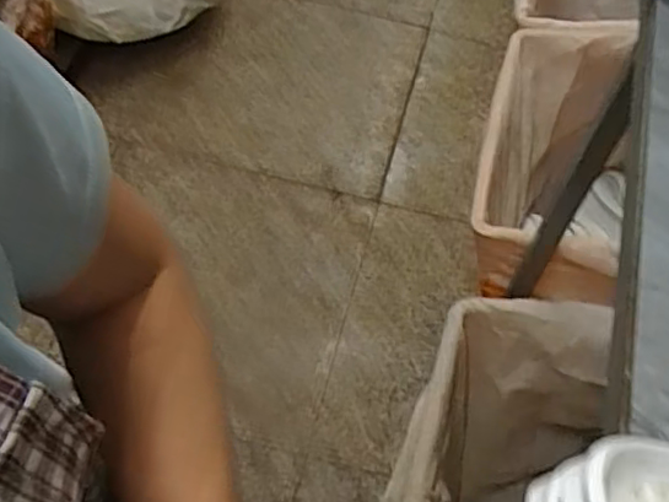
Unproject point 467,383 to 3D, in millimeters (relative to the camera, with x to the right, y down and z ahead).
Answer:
(197, 197, 1069)

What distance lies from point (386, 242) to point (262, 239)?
0.924 ft

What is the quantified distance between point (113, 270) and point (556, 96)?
1.100 metres

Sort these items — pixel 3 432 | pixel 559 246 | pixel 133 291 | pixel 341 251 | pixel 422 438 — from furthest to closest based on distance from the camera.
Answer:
pixel 341 251 > pixel 559 246 > pixel 422 438 > pixel 133 291 > pixel 3 432

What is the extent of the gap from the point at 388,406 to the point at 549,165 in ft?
1.873

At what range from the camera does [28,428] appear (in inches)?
9.58

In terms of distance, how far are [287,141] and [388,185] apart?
0.289m

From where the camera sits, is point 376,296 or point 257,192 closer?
point 376,296

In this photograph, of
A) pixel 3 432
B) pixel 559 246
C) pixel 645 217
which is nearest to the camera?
pixel 3 432

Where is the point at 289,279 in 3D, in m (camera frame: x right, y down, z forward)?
(-0.096, 0.063, 1.634)

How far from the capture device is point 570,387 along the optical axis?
3.181 ft

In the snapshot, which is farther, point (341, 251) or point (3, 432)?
point (341, 251)

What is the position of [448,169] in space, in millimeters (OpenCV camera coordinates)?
(285, -200, 1802)

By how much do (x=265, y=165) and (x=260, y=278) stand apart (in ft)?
1.050

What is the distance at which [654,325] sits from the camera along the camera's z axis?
485 millimetres

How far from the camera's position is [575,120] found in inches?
50.61

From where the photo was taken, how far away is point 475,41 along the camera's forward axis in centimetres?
206.5

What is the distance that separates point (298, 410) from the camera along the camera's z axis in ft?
4.831

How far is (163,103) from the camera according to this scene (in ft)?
6.291

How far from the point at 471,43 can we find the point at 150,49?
87.2 cm

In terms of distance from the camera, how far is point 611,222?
1.405 m

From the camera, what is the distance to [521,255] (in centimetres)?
108.1
